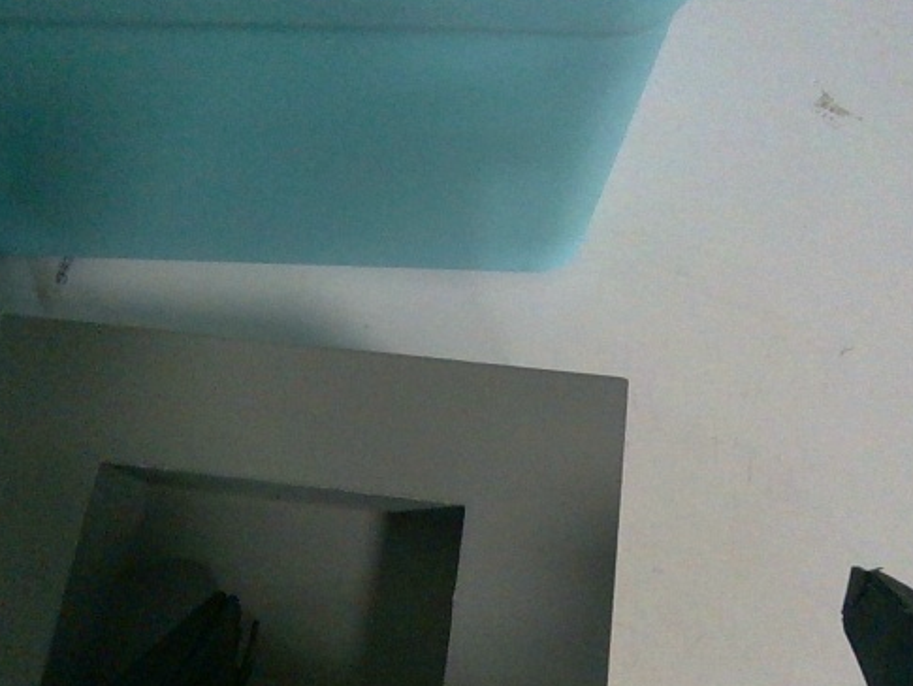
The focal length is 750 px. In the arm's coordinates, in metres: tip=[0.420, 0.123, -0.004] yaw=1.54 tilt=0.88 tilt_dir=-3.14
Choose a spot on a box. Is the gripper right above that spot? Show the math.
Box: pixel (328, 117)
Where the gripper would land: (511, 601)
Error right in the picture ≈ -0.032 m
Error up in the picture ≈ 0.084 m
Picture right, in the arm's axes = (cos(yaw), sin(yaw)) = (cos(1.54), sin(1.54)) = (0.031, 1.000)
Picture up, in the arm's axes = (-sin(yaw), cos(yaw)) = (-1.000, 0.031)
Move = error right × picture right + error up × picture up = -0.032 × (0.031, 1.000) + 0.084 × (-1.000, 0.031) = (-0.085, -0.029) m
Target = tip + move = (0.420, 0.123) + (-0.085, -0.029) = (0.335, 0.094) m
Distance to move = √((-0.085)² + (-0.029)²) = 0.090 m
Lined up (within 0.02 m)? 0.090 ≥ 0.02, so no
